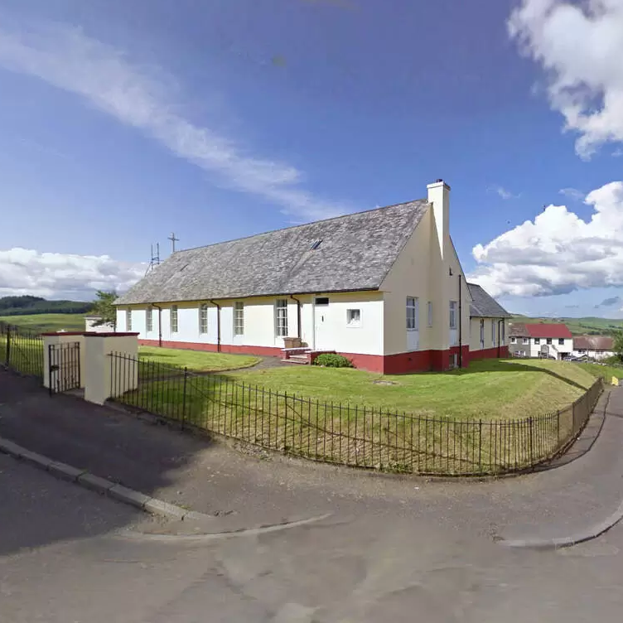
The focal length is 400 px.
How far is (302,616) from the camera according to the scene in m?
3.77

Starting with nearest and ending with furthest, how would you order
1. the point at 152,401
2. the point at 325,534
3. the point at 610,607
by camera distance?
the point at 610,607 < the point at 325,534 < the point at 152,401

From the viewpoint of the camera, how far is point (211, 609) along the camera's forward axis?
383cm

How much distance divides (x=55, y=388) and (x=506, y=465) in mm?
12031

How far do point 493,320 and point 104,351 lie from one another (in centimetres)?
3453

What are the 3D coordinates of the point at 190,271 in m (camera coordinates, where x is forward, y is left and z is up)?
(31.52, 9.53, 3.17)

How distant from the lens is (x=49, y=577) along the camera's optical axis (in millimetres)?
4181

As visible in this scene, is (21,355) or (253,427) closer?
(253,427)

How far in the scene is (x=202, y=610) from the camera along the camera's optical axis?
3.79 metres

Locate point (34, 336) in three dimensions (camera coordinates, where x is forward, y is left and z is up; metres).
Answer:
(15.49, 10.71, -0.97)

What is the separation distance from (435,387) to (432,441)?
6792 millimetres

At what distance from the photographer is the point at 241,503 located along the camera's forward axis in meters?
6.14

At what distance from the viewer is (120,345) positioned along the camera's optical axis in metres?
11.1

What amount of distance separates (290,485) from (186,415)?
3847 millimetres

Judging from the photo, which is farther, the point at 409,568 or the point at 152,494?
the point at 152,494

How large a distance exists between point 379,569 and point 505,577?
1.46 metres

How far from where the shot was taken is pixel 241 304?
24257 mm

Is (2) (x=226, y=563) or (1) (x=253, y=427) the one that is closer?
(2) (x=226, y=563)

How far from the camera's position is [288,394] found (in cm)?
1108

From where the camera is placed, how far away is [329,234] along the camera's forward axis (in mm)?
24705

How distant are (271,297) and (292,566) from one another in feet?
59.6

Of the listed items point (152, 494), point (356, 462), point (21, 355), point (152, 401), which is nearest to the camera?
point (152, 494)

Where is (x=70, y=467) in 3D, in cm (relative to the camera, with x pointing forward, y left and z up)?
(706, 423, -273)
